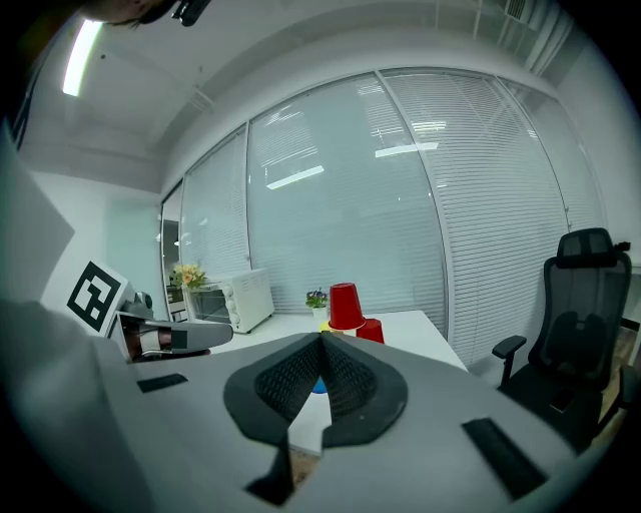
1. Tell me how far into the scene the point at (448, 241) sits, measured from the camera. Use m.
0.559
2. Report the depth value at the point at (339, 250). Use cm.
76.1
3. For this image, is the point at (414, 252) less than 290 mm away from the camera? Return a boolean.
false
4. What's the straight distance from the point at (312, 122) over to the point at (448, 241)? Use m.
1.049
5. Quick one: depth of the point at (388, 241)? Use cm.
68.3
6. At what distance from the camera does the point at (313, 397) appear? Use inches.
10.1
